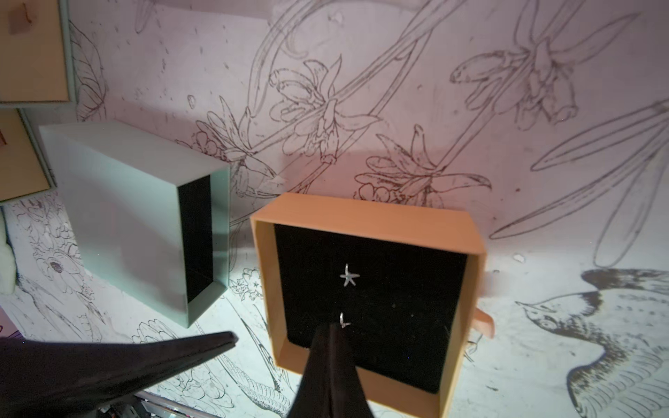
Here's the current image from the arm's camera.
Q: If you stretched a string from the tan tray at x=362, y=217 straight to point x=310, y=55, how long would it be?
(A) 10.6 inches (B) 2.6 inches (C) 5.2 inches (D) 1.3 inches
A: (B)
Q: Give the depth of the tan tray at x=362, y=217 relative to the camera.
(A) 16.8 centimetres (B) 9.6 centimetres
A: (B)
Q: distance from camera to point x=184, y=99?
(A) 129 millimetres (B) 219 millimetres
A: (A)
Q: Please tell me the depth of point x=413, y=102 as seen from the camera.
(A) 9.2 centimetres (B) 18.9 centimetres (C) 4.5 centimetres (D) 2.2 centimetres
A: (A)
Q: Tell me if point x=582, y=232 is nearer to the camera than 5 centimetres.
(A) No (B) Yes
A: (A)
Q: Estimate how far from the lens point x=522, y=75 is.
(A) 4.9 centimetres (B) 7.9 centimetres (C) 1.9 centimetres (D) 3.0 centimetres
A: (B)
